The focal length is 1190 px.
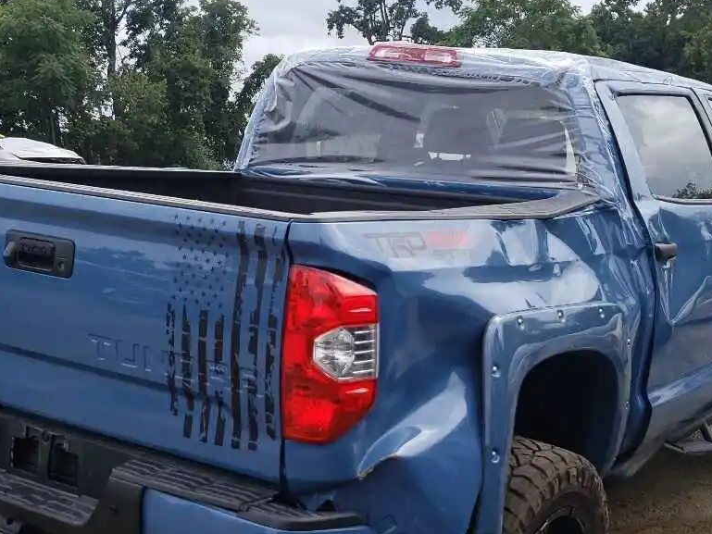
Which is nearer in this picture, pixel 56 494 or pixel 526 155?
pixel 56 494

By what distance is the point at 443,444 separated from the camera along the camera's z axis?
111 inches

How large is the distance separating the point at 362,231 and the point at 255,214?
0.82 ft

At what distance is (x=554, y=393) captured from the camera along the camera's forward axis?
3.74 metres

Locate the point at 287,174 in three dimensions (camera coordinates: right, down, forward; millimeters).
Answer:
(-269, -359, 4706)

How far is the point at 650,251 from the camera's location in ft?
13.1

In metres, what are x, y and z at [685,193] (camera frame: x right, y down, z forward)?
(1.23, -0.27, 4.51)

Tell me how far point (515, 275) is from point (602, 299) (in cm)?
49

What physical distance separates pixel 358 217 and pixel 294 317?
294mm

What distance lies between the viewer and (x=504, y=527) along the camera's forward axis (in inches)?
121

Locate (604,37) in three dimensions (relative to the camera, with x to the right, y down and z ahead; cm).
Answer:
(1528, -1407, 7515)

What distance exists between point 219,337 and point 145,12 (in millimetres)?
38688

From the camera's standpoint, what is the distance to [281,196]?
4.74 metres

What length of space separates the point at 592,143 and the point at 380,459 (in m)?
1.73

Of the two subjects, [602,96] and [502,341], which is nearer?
[502,341]

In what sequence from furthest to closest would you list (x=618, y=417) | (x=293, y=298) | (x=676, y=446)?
(x=676, y=446), (x=618, y=417), (x=293, y=298)

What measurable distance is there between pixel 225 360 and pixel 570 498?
45.8 inches

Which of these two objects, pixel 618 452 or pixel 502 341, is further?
pixel 618 452

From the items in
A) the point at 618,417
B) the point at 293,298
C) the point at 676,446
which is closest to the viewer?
the point at 293,298

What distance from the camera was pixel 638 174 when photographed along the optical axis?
4.10 m

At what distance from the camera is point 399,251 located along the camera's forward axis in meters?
2.81

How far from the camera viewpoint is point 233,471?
2.84 meters

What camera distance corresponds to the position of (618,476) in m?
4.03
